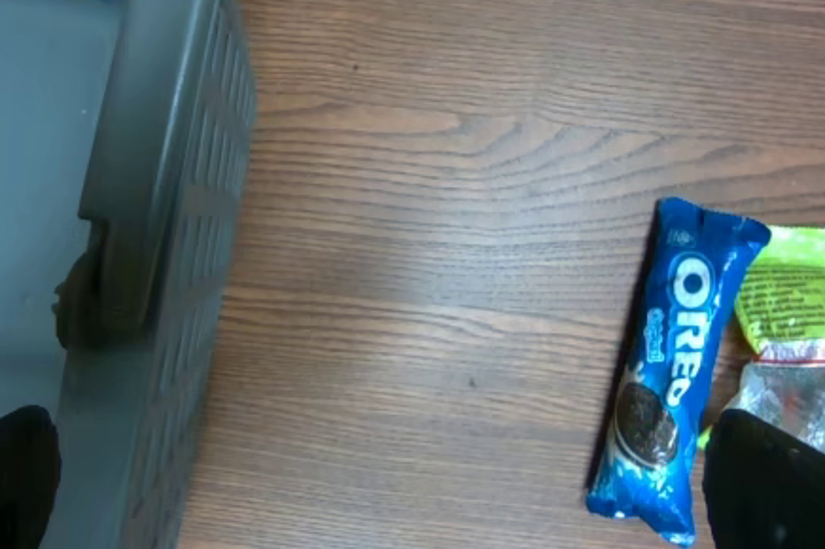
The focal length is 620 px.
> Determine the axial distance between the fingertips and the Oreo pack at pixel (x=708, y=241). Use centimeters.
Around 25.3 centimeters.
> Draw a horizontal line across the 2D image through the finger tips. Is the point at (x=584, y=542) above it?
No.
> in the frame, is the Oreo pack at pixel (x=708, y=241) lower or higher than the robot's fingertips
Higher.
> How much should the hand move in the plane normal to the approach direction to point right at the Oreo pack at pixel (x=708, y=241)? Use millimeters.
200 millimeters to the right / 97 millimeters down.
